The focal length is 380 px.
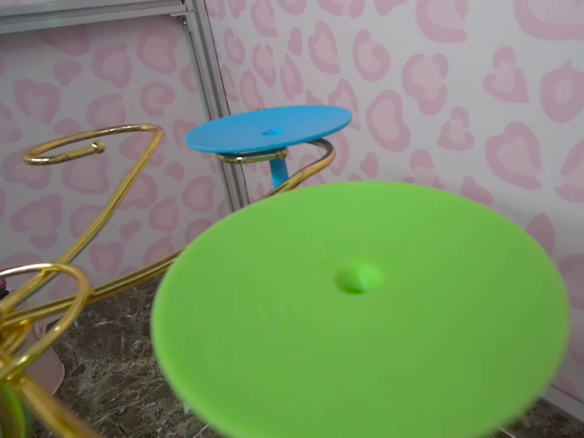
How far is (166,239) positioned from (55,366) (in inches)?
11.46

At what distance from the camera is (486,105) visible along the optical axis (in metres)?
0.343

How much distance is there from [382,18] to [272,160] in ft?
1.009

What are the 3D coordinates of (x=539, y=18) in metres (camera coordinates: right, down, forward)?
(0.209, -0.158, 0.276)

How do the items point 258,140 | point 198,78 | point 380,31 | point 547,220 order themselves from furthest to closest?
point 198,78, point 380,31, point 547,220, point 258,140

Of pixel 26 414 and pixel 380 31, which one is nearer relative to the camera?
pixel 26 414

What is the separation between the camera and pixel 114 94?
66.6 centimetres

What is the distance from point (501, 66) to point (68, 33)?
60.6 centimetres

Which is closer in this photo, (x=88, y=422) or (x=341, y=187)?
(x=341, y=187)

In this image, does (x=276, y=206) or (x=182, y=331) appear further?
(x=276, y=206)

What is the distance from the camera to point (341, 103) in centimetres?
50.2

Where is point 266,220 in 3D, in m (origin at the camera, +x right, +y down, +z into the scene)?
(-0.006, 0.000, 0.098)

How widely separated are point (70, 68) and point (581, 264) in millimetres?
720

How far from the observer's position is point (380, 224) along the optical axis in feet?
0.297

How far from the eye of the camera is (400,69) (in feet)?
1.335

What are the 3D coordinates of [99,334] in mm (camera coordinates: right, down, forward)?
(-264, 150, 611)

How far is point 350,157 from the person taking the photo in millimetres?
531

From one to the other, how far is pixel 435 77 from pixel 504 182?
0.126m

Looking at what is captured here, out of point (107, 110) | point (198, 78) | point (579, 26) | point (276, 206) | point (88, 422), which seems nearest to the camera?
point (276, 206)

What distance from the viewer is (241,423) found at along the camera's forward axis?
0.057m

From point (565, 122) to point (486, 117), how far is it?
7.3 cm

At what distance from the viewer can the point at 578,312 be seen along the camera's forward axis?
0.350 m

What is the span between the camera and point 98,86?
650 mm
